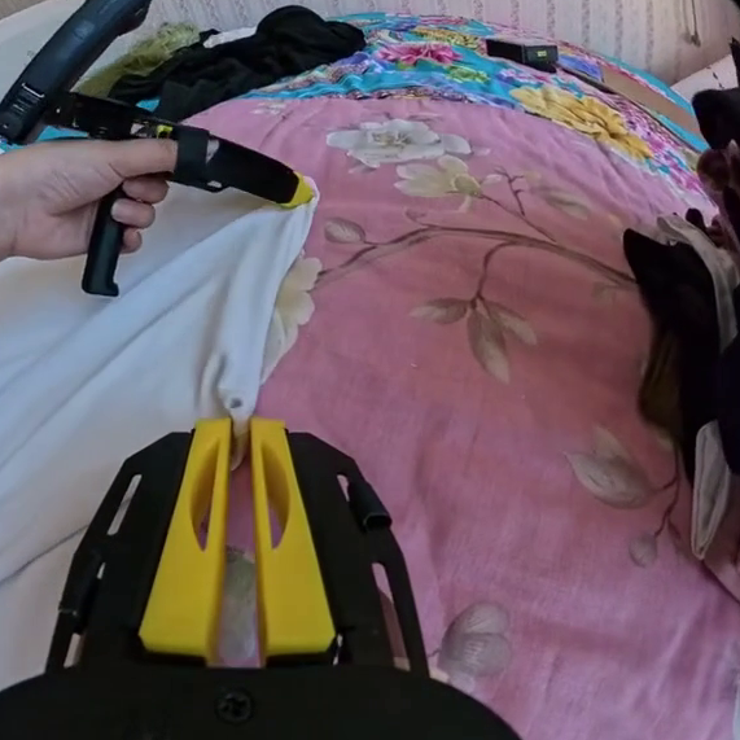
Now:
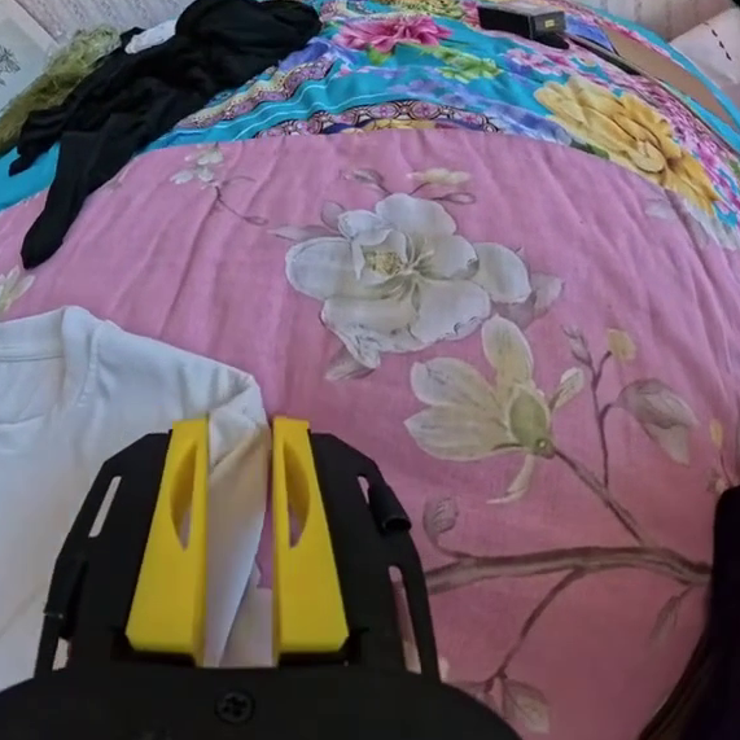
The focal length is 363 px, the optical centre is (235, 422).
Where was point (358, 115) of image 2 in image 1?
[381, 93]
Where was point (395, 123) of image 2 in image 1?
[405, 97]
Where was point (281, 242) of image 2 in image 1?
[324, 133]
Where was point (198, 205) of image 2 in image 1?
[263, 127]
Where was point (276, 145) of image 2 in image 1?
[324, 102]
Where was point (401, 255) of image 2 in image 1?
[394, 138]
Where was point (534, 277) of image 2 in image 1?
[474, 148]
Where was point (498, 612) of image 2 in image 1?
[463, 257]
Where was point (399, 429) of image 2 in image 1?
[390, 188]
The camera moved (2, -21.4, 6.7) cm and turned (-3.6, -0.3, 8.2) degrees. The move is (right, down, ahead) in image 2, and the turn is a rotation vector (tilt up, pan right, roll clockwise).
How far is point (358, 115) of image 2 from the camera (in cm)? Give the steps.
Match in image 1: (381, 93)
Lens distortion: too large to triangulate
Estimated depth ~ 25.8 cm
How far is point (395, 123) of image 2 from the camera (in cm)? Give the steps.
Match in image 1: (405, 97)
Lens distortion: too large to triangulate
Estimated depth ~ 23.7 cm
